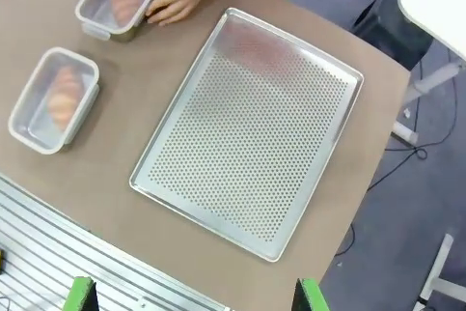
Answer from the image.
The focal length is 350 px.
Could you tell me the width of the perforated metal tray? [mm] Reply in plain English.
Maybe 307 mm.

Tell me the distance from the viewpoint to the bread seen at 66,90. [mm] Reply in plain English.
Estimated at 618 mm.

What distance separates the bread seen at 66,90 from the container seen at 34,127? [mm] Reply in plain English.
I get 106 mm.

